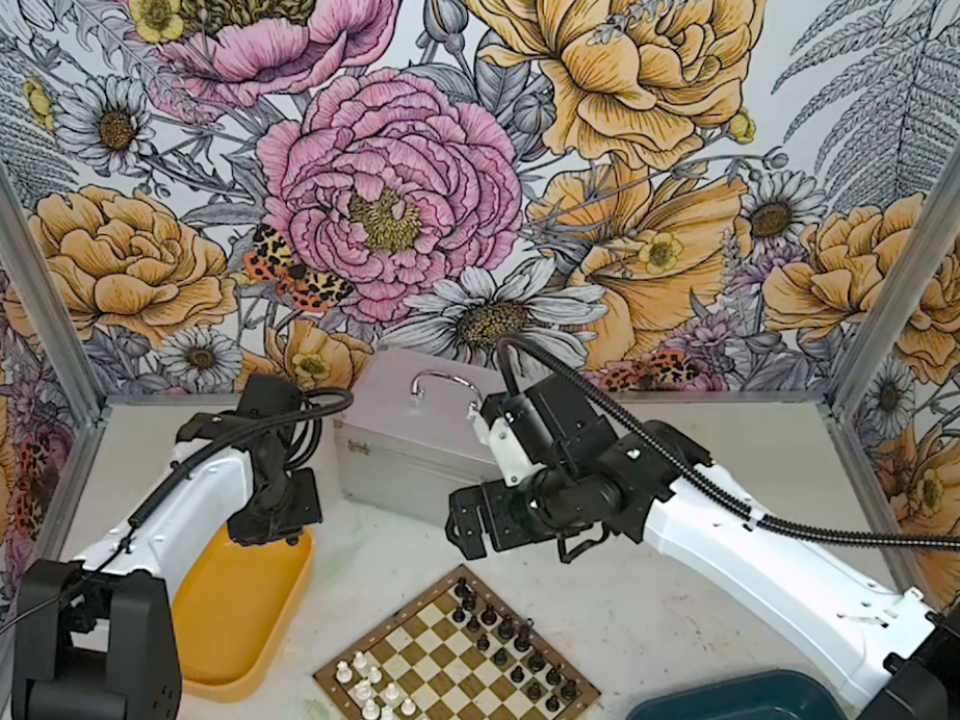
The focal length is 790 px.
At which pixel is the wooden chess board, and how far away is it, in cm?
(442, 696), 91.3 cm
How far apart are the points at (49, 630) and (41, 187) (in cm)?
73.6
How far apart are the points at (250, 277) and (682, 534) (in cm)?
78.5
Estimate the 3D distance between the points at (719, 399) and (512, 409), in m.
0.757
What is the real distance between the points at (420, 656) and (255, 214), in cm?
61.4
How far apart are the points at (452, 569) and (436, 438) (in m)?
0.180
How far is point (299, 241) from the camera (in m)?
1.076
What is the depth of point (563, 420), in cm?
62.7
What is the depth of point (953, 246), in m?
1.036
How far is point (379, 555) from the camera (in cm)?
107.2
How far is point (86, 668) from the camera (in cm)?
52.0
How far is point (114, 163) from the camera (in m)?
0.991
